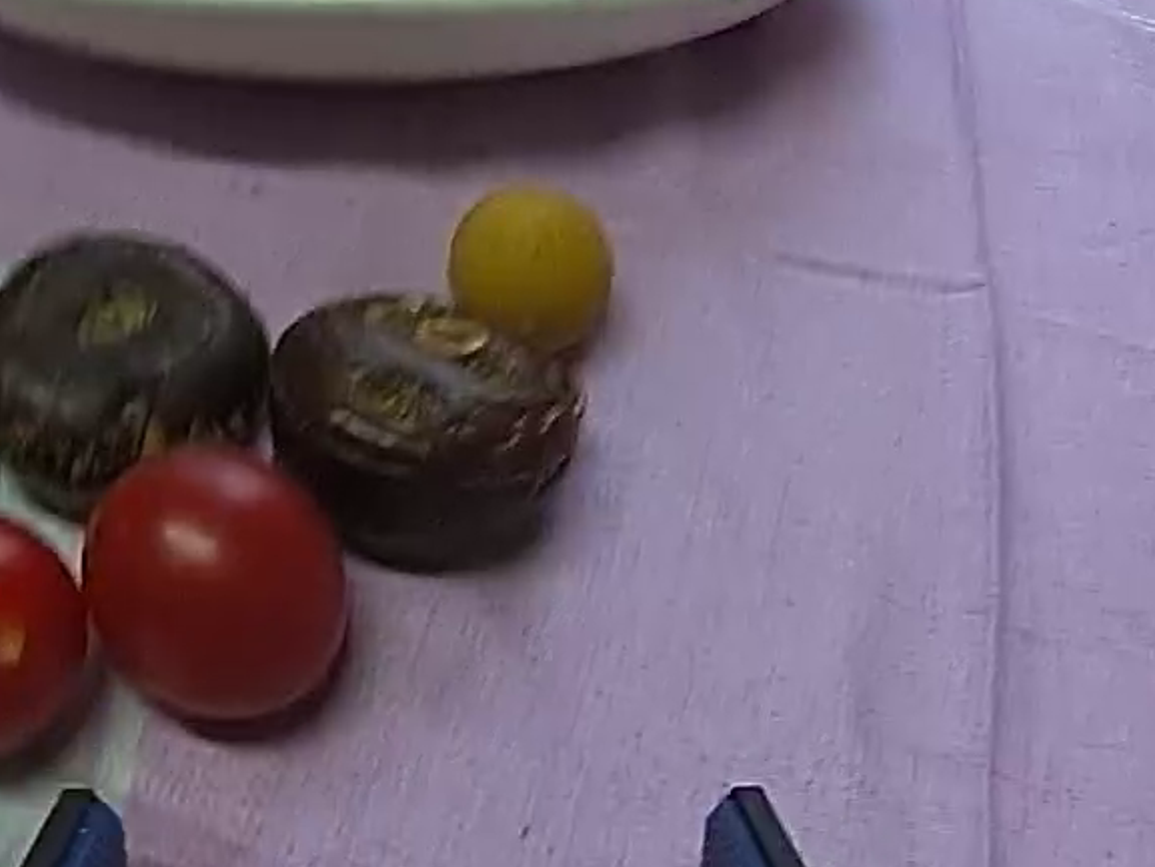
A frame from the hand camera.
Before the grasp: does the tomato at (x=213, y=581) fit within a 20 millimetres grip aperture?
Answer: No
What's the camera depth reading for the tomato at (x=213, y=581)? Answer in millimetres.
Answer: 133
